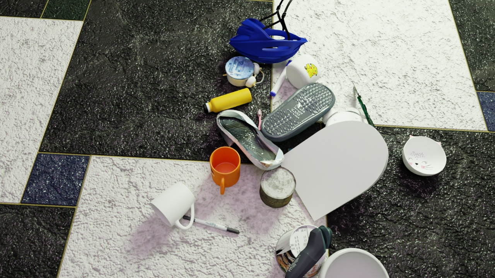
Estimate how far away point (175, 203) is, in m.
0.85
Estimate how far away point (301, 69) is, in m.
1.05
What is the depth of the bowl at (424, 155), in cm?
98.5
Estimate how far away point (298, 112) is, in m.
0.97
